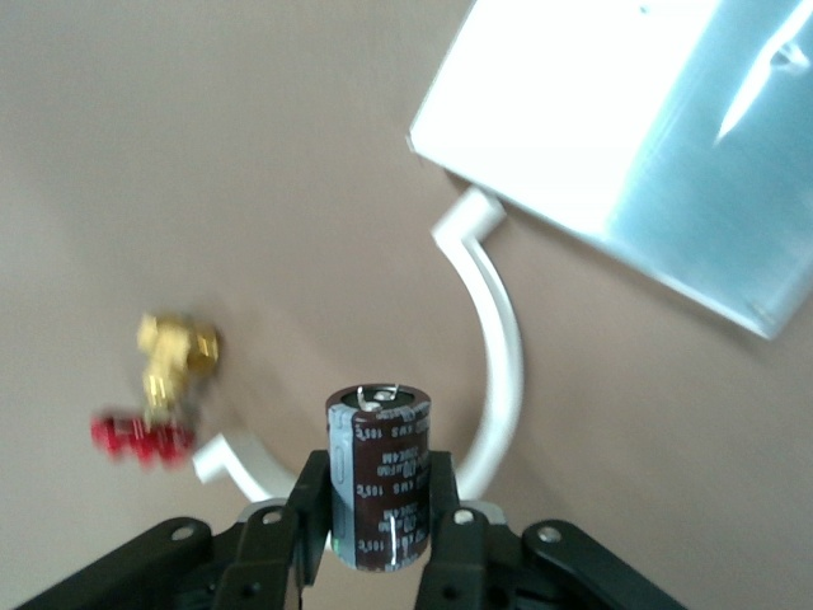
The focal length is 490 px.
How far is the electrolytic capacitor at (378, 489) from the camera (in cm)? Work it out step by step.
Actual span ≈ 5.2 cm
Edge pixels: (378, 384), (378, 571)
Apparent span = 571 - 384 = 187 px
Depth = focal length · actual span / apparent span = 490 · 5.2 / 187 = 13.6 cm
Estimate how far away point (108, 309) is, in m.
0.299
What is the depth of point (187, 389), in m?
0.277
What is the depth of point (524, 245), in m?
0.202
